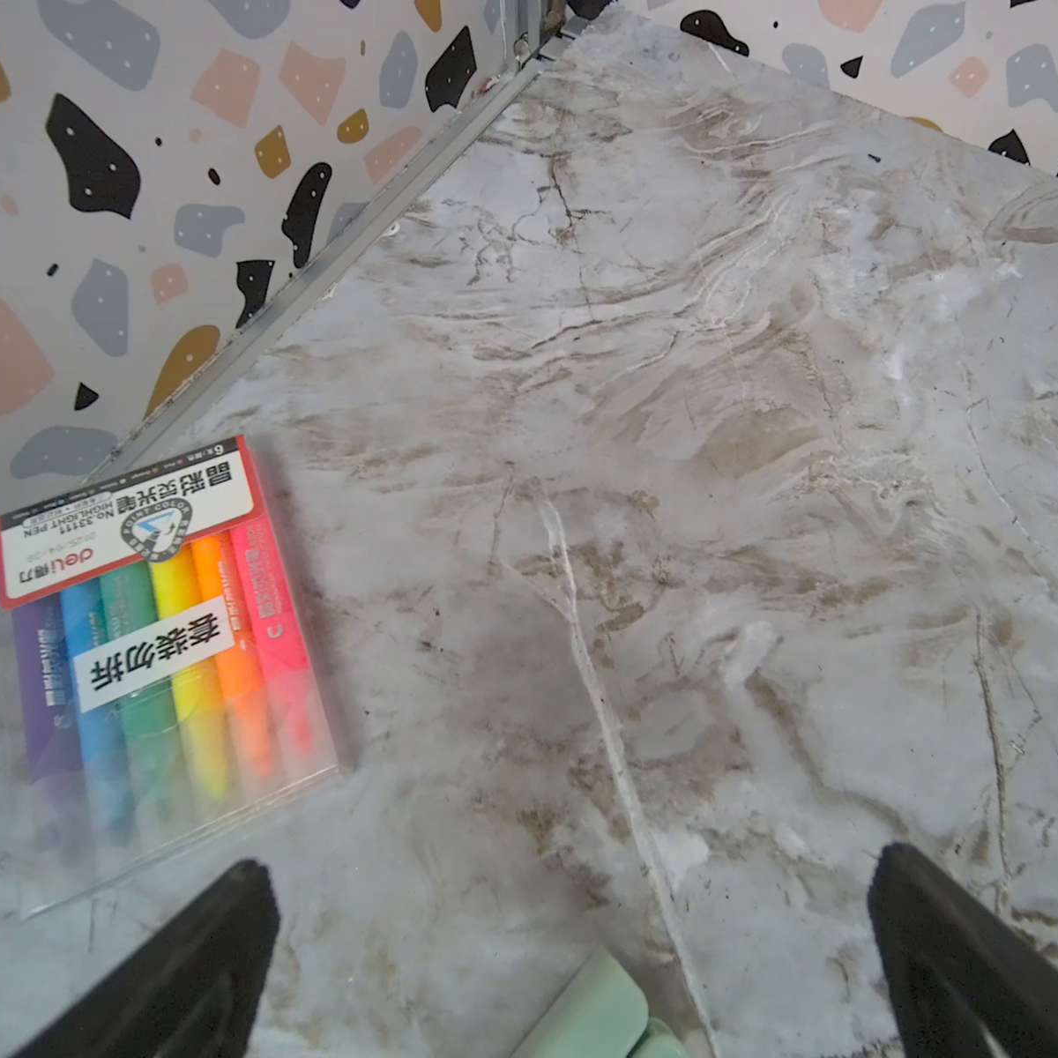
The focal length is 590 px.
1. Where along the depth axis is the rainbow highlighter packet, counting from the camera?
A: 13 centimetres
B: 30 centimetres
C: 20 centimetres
C: 20 centimetres
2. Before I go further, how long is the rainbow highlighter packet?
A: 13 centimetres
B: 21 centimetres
A: 13 centimetres
